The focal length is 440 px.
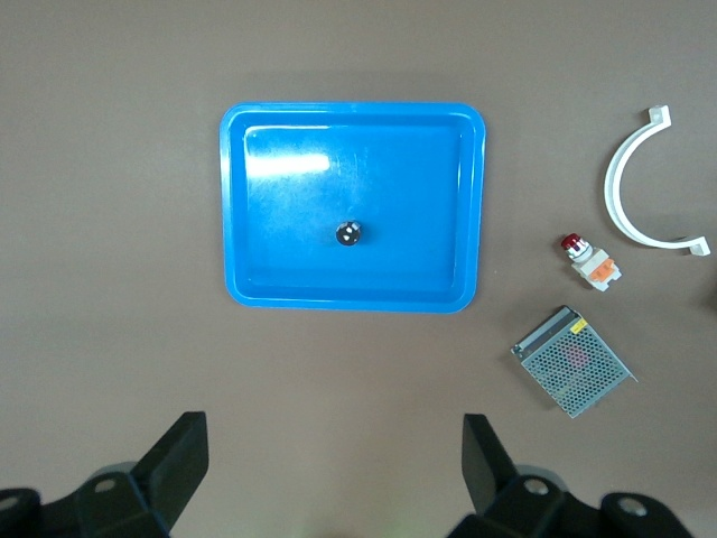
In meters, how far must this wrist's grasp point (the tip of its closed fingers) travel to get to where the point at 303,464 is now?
0.555

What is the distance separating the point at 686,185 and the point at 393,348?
1.440 ft

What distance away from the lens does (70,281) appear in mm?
626

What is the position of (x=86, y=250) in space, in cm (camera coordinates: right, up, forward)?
(-39.4, 3.3, 61.6)

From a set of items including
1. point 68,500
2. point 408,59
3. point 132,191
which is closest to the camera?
point 68,500

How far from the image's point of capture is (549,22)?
1.738ft

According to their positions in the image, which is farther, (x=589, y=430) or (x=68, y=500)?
(x=589, y=430)

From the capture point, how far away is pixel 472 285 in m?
0.566

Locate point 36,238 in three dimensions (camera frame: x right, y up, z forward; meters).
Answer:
(-0.467, 0.051, 0.616)

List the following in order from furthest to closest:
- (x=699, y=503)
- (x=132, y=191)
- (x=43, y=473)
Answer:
(x=43, y=473) → (x=699, y=503) → (x=132, y=191)

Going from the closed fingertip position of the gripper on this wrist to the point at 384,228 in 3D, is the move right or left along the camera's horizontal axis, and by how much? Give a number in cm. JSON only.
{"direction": "right", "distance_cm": 4.1}

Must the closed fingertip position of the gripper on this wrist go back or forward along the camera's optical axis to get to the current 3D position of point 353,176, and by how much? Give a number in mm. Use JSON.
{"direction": "forward", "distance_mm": 413}

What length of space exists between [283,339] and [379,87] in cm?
36.5

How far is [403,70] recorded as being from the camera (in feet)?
1.800

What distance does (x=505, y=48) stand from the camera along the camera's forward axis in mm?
538

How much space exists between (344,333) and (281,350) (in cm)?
9.5

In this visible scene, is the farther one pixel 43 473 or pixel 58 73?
pixel 43 473

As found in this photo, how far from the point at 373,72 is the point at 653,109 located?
1.147 ft

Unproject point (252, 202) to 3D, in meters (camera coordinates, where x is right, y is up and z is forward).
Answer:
(-0.149, 0.097, 0.590)

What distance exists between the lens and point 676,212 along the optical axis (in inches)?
22.22

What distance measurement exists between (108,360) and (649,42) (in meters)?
0.850

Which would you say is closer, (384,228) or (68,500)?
(68,500)

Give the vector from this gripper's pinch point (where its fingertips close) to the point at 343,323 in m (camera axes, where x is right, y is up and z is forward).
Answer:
(-0.016, -0.008, 0.452)

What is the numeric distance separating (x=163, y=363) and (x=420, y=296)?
39.3cm

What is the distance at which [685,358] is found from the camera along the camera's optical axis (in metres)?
0.601

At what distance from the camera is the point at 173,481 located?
0.124 metres

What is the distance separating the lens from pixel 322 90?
22.00 inches
